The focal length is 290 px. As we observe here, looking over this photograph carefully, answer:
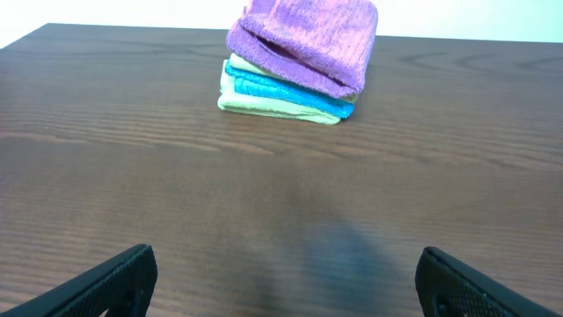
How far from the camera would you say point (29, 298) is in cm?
21.2

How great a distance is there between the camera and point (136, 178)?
0.30m

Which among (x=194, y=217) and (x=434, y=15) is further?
(x=434, y=15)

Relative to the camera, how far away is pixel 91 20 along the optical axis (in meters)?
0.59

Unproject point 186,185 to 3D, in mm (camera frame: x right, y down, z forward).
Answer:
(-98, 27, 290)

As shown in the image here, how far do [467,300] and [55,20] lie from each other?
0.81 meters

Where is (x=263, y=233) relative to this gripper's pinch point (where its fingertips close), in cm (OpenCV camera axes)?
(-1.7, 3.2, 15.7)

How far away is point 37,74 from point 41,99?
3.35 inches

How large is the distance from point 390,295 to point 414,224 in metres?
0.07

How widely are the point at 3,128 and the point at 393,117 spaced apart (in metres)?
0.49

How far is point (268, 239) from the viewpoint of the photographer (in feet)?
0.81

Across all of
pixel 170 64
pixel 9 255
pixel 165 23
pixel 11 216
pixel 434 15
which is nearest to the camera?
pixel 9 255

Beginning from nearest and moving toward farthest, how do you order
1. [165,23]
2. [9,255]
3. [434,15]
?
[9,255] → [434,15] → [165,23]

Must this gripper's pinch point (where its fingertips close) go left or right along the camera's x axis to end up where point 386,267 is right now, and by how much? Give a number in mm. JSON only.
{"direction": "right", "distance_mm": 85}

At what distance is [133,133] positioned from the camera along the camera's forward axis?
34.7 cm

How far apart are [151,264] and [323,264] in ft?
0.54

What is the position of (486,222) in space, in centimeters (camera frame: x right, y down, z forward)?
(18.8, 5.8, 26.1)

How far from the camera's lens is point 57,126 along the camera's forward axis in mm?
356

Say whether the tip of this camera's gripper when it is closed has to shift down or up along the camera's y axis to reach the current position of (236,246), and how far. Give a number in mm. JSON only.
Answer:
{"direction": "down", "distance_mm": 40}

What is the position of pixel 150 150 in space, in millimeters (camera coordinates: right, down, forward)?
(-152, -10, 326)

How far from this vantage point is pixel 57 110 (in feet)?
1.25

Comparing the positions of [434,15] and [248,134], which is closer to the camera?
[248,134]

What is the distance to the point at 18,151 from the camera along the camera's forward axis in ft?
1.06

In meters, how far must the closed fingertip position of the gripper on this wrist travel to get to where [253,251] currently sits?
0.15

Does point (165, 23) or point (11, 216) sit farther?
point (165, 23)

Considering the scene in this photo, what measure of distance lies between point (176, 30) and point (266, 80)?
0.35 metres

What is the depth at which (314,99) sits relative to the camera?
13.29 inches
